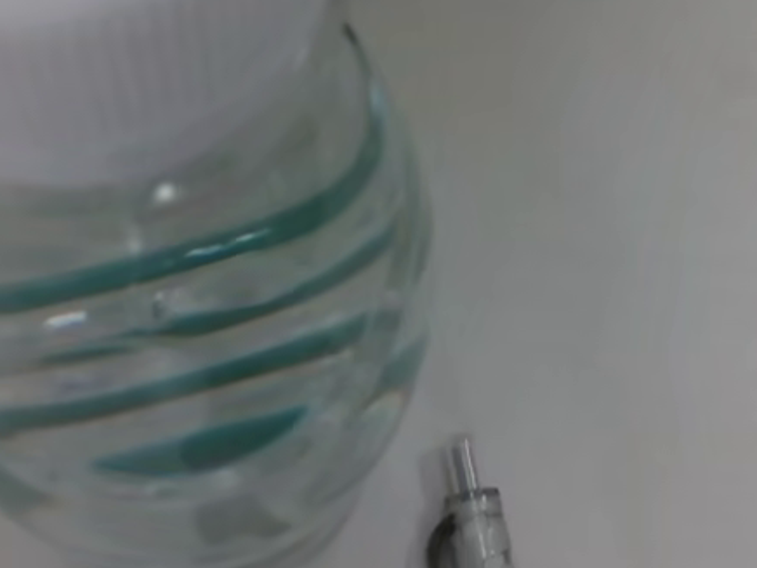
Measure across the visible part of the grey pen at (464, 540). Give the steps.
True size ≈ 1.6 cm
Endpoints: (428, 547), (508, 532)
Size in the image = √((508 − 428)² + (547 − 532)²) = 81 px
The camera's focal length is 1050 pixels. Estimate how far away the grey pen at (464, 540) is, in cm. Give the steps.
Depth = focal length × true size ÷ size in the image = 1050 × 1.6 ÷ 81 = 20.7 cm
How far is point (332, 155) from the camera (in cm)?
23.8
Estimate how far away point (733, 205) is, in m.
0.237
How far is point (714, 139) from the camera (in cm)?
24.3
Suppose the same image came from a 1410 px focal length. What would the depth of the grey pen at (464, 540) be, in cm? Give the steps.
Depth = focal length × true size ÷ size in the image = 1410 × 1.6 ÷ 81 = 27.9 cm
